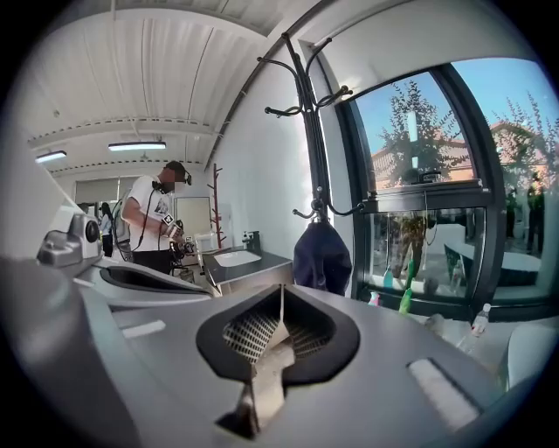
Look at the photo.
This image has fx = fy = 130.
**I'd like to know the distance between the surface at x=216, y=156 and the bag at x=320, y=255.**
318.9cm

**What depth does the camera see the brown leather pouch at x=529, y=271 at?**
Can't see any brown leather pouch

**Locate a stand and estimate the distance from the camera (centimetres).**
x=310, y=122, 32.2cm

